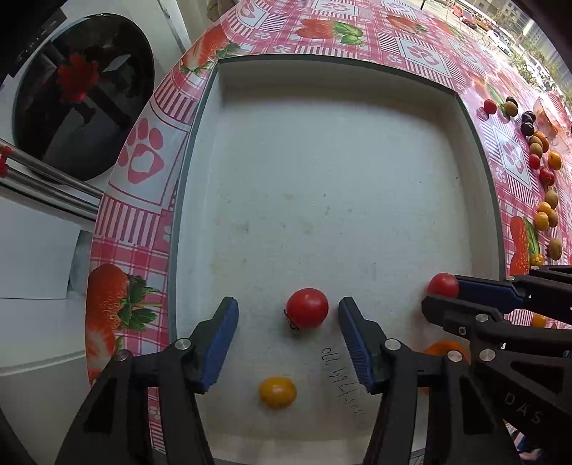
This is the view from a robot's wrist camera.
> For the red cherry tomato near <306, 306> and the white tray, whose distance to the camera is larger?
the white tray
> Estimate the real-world distance between the white tray near <342, 178> and the red cherry tomato near <306, 306>.
8.5 cm
> What would you say the width of the red cherry tomato near <306, 306> is?
2.3 cm
